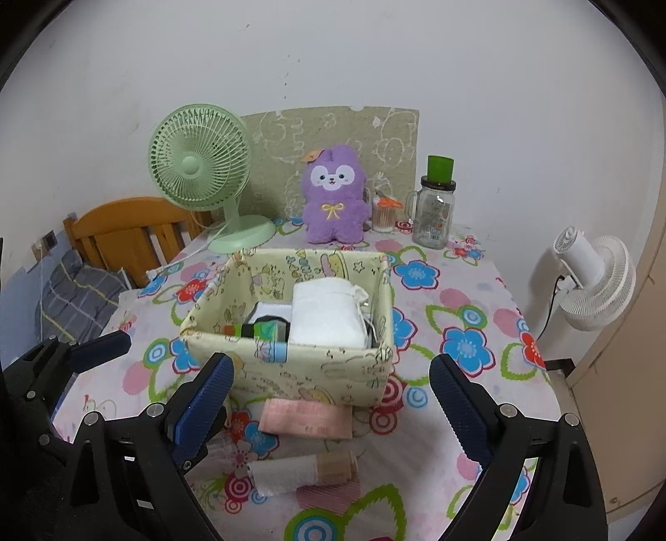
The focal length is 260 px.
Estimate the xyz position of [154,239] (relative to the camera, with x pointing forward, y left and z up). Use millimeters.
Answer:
(747, 632, 161)

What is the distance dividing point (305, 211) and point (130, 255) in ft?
2.55

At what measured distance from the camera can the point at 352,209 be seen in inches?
19.67

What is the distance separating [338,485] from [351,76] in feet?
2.26

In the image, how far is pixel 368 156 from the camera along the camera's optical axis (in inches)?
21.22

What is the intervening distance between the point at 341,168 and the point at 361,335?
1.325 ft

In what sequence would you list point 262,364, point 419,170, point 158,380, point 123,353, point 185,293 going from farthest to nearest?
point 419,170, point 185,293, point 158,380, point 262,364, point 123,353

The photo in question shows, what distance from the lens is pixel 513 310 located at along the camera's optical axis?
34.5cm

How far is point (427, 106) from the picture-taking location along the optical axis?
44.1 centimetres

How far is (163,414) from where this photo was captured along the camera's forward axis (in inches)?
2.49

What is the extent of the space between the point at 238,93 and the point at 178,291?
0.48m

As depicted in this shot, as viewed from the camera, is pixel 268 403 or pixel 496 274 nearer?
pixel 268 403

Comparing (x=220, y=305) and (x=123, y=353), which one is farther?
(x=220, y=305)

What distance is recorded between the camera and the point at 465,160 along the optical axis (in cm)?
49.8

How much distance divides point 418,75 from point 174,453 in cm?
66.1

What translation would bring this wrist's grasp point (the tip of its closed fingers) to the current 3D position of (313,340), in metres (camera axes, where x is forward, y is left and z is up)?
(0.079, 0.016, -0.009)

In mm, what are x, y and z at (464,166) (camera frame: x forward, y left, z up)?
(508, -321, 285)

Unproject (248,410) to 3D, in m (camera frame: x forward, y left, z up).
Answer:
(0.247, 0.090, -0.137)

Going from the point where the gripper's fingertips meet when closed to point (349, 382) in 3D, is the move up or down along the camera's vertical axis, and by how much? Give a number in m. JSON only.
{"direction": "down", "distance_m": 0.049}

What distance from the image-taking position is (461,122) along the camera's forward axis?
1.460ft

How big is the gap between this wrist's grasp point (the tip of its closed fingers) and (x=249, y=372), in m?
0.13

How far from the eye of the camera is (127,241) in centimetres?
73.2

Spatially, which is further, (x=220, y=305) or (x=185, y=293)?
(x=185, y=293)

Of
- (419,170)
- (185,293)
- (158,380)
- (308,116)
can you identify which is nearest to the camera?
(158,380)

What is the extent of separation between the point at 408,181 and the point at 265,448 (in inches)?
23.35

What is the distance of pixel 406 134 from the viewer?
49.2 cm

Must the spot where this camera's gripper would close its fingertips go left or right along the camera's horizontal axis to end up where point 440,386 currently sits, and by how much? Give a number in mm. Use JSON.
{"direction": "right", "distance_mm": 46}
